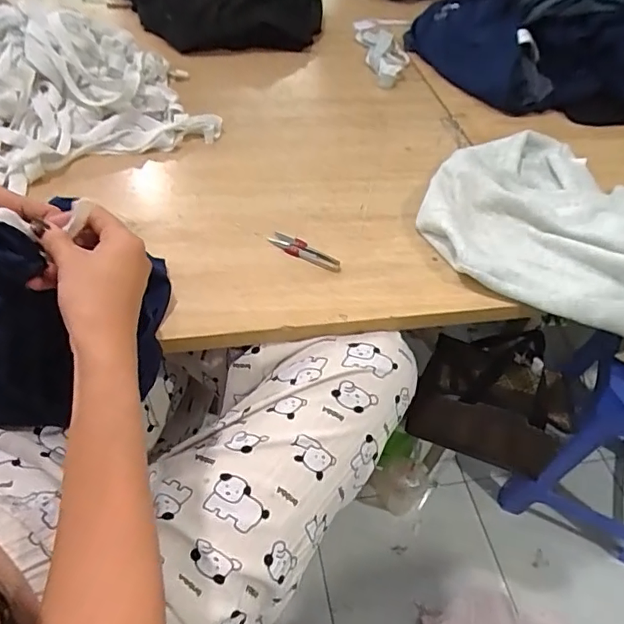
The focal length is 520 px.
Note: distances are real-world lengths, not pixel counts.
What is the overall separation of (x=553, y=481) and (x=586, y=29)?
924mm

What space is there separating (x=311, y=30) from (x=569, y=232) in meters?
0.696

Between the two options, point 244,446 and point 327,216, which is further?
point 327,216

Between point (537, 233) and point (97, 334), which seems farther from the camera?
point (537, 233)

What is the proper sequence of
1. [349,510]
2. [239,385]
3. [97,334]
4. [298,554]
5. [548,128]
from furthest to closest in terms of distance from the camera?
1. [349,510]
2. [548,128]
3. [239,385]
4. [298,554]
5. [97,334]

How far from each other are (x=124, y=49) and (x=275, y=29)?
323 millimetres

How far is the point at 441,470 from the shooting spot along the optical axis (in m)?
1.286

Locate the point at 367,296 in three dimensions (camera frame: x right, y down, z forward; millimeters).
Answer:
(67, -19, 626)

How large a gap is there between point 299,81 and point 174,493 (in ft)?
2.597

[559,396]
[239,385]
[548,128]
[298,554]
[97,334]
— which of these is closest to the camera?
[97,334]

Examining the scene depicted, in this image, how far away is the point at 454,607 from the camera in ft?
3.657

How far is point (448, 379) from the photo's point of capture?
805 millimetres

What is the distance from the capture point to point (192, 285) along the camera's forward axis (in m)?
0.610

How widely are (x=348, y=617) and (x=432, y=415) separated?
0.572 meters

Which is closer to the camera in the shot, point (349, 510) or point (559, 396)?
point (559, 396)

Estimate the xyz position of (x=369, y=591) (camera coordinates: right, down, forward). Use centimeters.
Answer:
(12.6, 61.2, 113.4)

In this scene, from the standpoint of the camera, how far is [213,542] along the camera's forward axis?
1.506 feet

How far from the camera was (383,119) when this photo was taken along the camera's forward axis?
91.6 centimetres

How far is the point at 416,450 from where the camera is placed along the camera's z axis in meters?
1.221

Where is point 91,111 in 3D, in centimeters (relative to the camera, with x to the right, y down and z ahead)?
(-32.6, -29.6, 76.4)

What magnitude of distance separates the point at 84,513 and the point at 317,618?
94.9 cm

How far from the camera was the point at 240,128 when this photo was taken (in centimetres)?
83.9

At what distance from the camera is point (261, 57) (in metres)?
1.011
